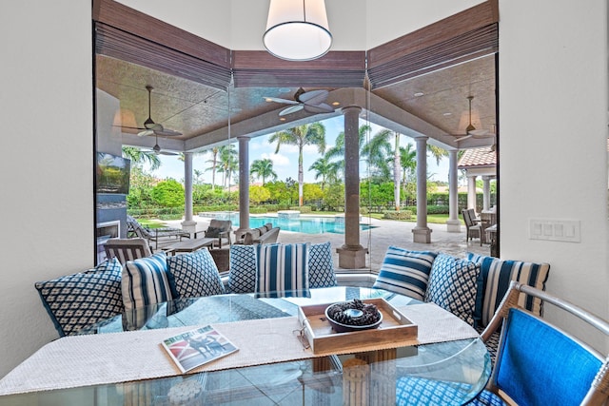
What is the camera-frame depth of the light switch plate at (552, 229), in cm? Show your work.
Opposite edges: (529, 229), (580, 231)
True span across the line of sight ≈ 32.0 cm
Apparent span = √((580 - 529)² + (231 - 229)²) = 51 px
Focal length ≈ 290 px
Depth = focal length · true span / apparent span = 290 · 32.0 / 51 = 182.0 cm
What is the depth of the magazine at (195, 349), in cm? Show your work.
Opposite edges: (161, 343), (238, 350)
True span across the line of sight ≈ 30.4 cm
Apparent span = √((238 - 161)² + (350 - 343)²) = 77 px
Depth = focal length · true span / apparent span = 290 · 30.4 / 77 = 114.5 cm
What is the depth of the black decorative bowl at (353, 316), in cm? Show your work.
Opposite edges: (326, 319), (380, 311)
True span across the line of sight ≈ 22.7 cm
Apparent span = √((380 - 326)² + (319 - 311)²) = 55 px
Depth = focal length · true span / apparent span = 290 · 22.7 / 55 = 119.7 cm
